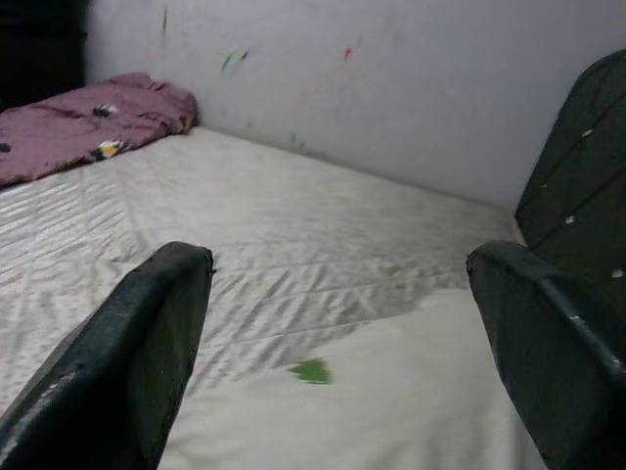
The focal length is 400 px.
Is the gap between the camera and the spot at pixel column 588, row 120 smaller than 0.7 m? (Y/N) N.
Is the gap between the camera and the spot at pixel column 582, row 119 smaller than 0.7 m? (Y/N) N.
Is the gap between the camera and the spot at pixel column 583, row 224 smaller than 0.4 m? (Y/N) N.
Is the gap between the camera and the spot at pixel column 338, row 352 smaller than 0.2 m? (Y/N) N.
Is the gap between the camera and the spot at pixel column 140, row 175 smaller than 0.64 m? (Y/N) N.
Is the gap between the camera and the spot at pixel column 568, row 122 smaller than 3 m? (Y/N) Y.
